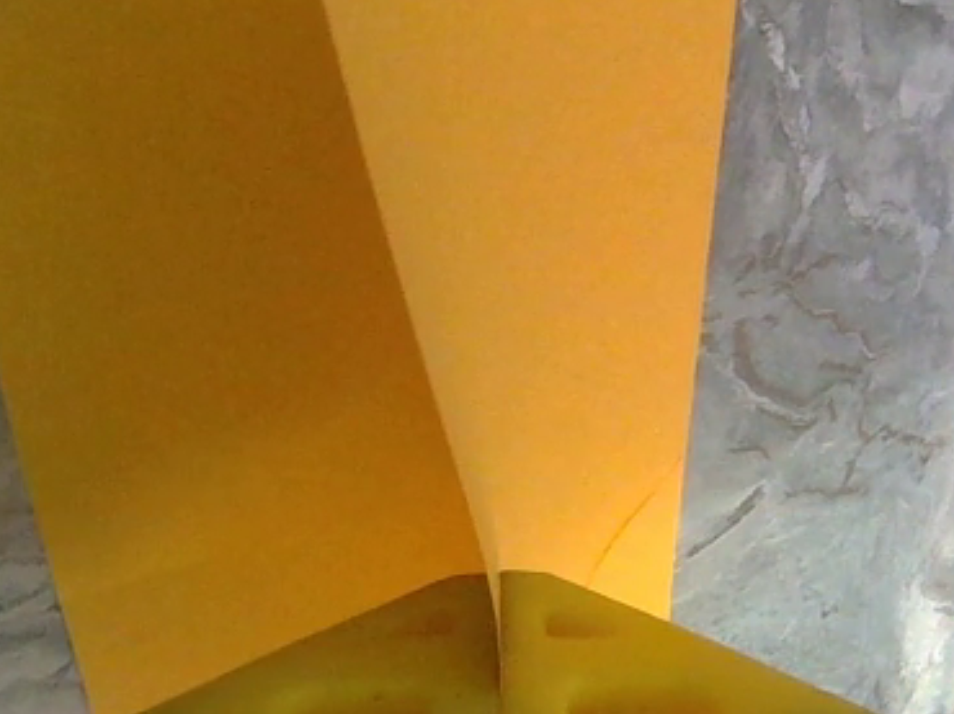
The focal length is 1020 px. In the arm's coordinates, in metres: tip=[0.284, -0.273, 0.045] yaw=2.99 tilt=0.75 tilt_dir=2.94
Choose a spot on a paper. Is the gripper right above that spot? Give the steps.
Paper: at (292, 313)
Where the gripper would land: (312, 479)
Gap right in the picture ≈ 0.000 m
Gap up in the picture ≈ 0.021 m
Picture right, in the arm's axes = (cos(yaw), sin(yaw)) = (cos(2.99), sin(2.99)) = (-0.989, 0.151)
Picture up, in the arm's axes = (-sin(yaw), cos(yaw)) = (-0.151, -0.989)
Move = gap right · picture right + gap up · picture up = 0.000 · (-0.989, 0.151) + 0.021 · (-0.151, -0.989) = (-0.003, -0.021) m
New position = tip + move = (0.284, -0.273) + (-0.003, -0.021) = (0.281, -0.294) m
Length of the move = √((-0.003)² + (-0.021)²) = 0.021 m
Lined up (within 0.02 m)? 0.021 ≥ 0.02, so no
